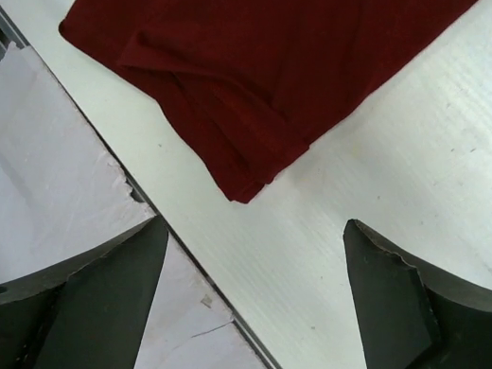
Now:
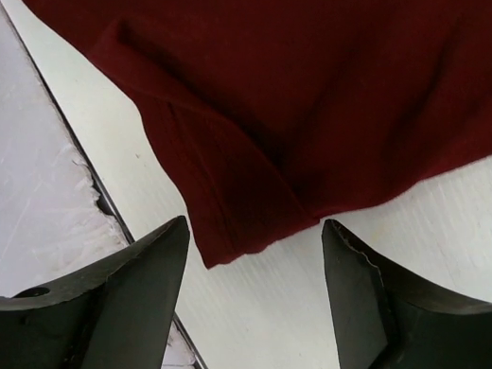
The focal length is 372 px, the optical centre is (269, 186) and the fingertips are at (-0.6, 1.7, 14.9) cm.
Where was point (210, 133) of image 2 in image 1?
[213, 94]
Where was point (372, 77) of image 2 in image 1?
[317, 25]
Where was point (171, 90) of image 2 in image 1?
[181, 67]
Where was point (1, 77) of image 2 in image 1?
[45, 115]
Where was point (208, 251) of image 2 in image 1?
[230, 190]
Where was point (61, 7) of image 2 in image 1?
[93, 39]
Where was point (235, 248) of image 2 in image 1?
[251, 181]
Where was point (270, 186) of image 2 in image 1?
[265, 122]
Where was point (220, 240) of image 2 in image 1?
[238, 178]
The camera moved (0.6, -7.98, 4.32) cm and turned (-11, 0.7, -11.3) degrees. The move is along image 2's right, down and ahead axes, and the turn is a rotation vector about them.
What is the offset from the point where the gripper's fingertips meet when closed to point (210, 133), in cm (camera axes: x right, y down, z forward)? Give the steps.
Same point in image 1: (213, 94)
Lens distortion: small
Corrected for the turn = (213, 94) rotated by (11, -0.7, 11.3) degrees = (232, 3)
Shift in y = 3 - 133 = -130 px
Pixels from centre = 3 - 186 = -183 px
Depth = (focal length · move down - pixels from centre · move ahead) / shift = (372 · (-7.98) - (-183) · 4.32) / (-130) = (-2968.56 - (-790.56)) / (-130) = -2178 / (-130) = 16.8 cm
Right of the camera = (x - centre x) · depth / focal length = (210 - 269) · 16.8 / 372 = -2.7 cm
Down from the camera = (y - centre y) · depth / focal length = (133 - 186) · 16.8 / 372 = -2.4 cm
Offset = (right, down, depth) - fingertips = (-2.7, -2.4, 16.8) - (-0.6, 1.7, 14.9) = (-2.1, -4.1, 1.9) cm
Between the fingers? no
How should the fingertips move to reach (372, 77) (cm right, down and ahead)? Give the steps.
Same point in image 1: (317, 25)
Lens distortion: small
Corrected for the turn = (317, 25) rotated by (11, -0.7, 11.3) degrees = (359, -54)
Shift in y = -54 - 77 = -131 px
Pixels from centre = -54 - 186 = -240 px
Depth = (focal length · move down - pixels from centre · move ahead) / shift = (372 · (-7.98) - (-240) · 4.32) / (-131) = (-2968.56 - (-1036.8)) / (-131) = -1931.76 / (-131) = 14.7 cm
Right of the camera = (x - centre x) · depth / focal length = (372 - 269) · 14.7 / 372 = 4.1 cm
Down from the camera = (y - centre y) · depth / focal length = (77 - 186) · 14.7 / 372 = -4.3 cm
Offset = (right, down, depth) - fingertips = (4.1, -4.3, 14.7) - (-0.6, 1.7, 14.9) = (4.7, -6.0, -0.2) cm
Between the fingers? no
